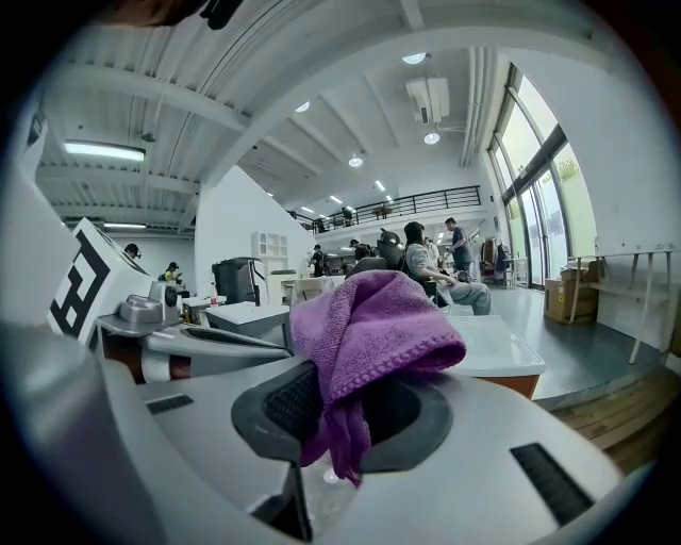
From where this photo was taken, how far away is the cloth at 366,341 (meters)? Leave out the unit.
0.08
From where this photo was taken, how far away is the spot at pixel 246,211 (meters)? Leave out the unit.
3.28
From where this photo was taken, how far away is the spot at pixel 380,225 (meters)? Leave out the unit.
6.15
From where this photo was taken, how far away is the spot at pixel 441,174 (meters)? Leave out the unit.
4.76
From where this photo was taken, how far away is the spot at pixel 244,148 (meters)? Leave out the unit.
1.60
